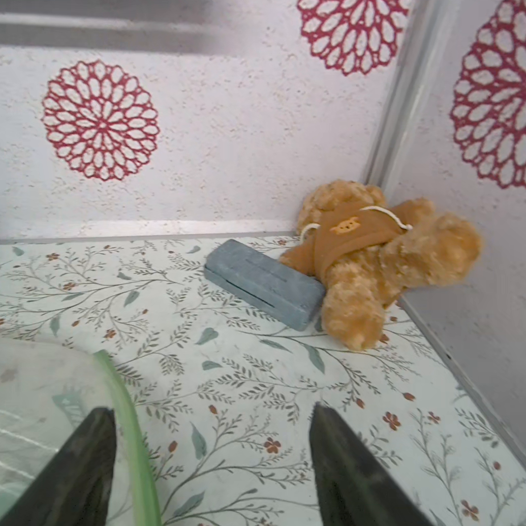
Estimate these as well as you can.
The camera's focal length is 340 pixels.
What is the projected distance from the fingertips to the green zip strip at (141,476) along the approach direction?
Options: 2.2 inches | 3.5 inches
3.5 inches
which direction should the robot hand go, and how much, to face the green zip strip at (141,476) straight on
Options: left 2.2 inches, up 6.9 inches | left 2.2 inches, down 6.9 inches | right 2.2 inches, down 6.9 inches | right 2.2 inches, up 6.9 inches
left 2.2 inches, down 6.9 inches
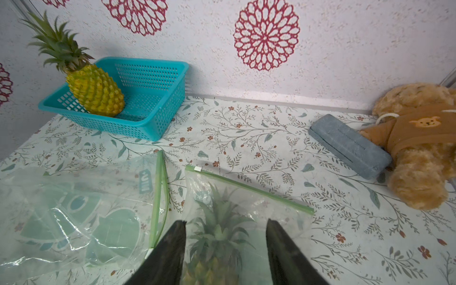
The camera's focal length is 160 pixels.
What is the projected distance from the fingertips to the green zip strip at (300,207) along the approach direction?
Options: 9.3 inches | 6.6 inches
6.6 inches
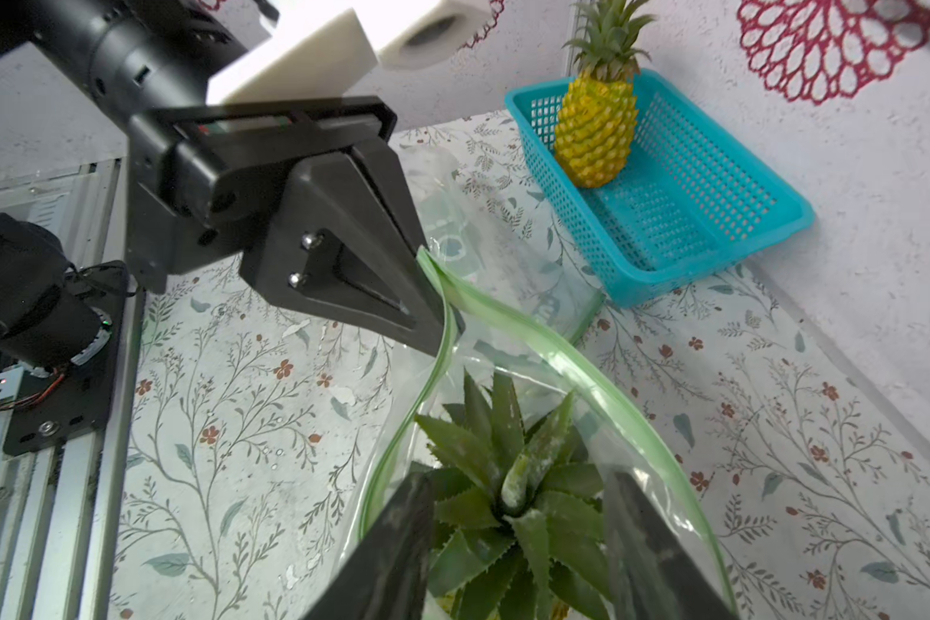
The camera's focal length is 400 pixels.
What is the projected distance from the fingertips to the green zip strip at (462,295) along the approach direction?
Options: 2.9 inches | 5.8 inches
2.9 inches
